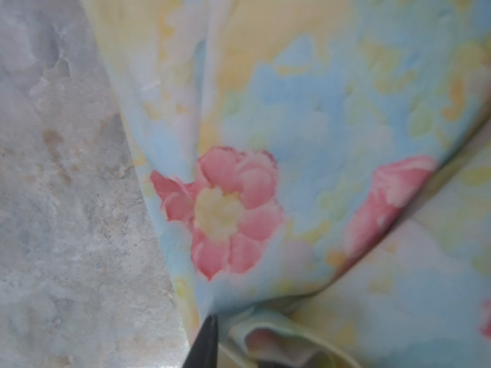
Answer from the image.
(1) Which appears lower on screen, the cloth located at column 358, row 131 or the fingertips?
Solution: The fingertips are lower in the image.
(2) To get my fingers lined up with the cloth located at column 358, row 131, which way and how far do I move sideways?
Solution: It's 37 millimetres to the right.
